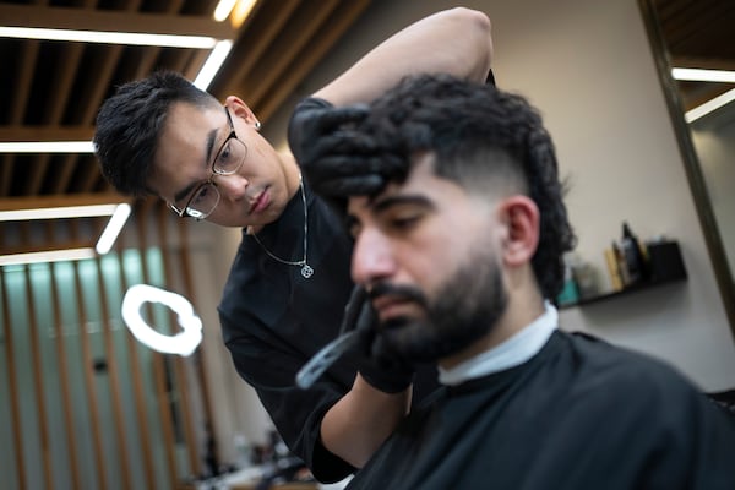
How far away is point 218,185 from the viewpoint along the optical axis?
152 centimetres

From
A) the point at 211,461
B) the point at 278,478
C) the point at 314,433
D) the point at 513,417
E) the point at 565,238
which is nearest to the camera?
the point at 513,417

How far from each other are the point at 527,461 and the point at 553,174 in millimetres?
456

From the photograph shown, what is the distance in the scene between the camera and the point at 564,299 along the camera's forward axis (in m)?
3.55

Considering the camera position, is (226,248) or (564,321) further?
(226,248)

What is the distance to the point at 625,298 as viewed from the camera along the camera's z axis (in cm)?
343

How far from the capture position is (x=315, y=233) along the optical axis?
1.54 metres

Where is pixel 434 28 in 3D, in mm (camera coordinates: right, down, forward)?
(117, -379, 1214)

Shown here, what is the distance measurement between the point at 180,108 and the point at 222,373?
617cm

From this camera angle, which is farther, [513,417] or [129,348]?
[129,348]

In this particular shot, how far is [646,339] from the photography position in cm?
328

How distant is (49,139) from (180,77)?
2.29 metres

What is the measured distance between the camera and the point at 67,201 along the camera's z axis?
311 cm

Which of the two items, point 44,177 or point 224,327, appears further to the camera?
point 44,177

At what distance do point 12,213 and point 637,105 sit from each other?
2635 millimetres

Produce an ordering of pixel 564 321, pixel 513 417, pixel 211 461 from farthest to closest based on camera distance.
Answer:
1. pixel 211 461
2. pixel 564 321
3. pixel 513 417

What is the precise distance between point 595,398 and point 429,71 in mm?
588

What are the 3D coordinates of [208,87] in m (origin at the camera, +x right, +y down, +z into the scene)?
(-0.94, -0.93, 4.09)

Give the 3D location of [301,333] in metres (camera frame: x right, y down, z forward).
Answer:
(-0.15, 0.20, 1.54)

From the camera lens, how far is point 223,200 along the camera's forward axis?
60.6 inches

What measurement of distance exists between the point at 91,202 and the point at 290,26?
241cm

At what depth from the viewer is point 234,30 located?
12.9 ft

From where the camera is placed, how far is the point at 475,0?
1766 millimetres
